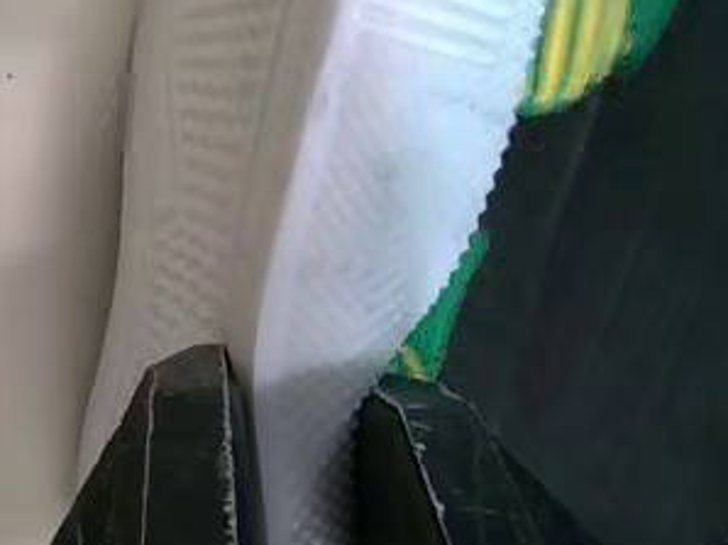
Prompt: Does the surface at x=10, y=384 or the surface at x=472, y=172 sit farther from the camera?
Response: surface at x=10, y=384

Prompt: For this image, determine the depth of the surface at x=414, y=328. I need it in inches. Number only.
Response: 3.6

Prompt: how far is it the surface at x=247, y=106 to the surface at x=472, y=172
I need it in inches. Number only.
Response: 0.8

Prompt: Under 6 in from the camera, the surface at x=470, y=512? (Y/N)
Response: Y.

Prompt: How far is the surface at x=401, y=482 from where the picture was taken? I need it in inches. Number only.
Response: 3.0

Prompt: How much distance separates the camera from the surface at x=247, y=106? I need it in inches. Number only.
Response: 3.5

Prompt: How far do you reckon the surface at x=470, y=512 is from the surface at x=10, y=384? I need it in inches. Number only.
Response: 2.8

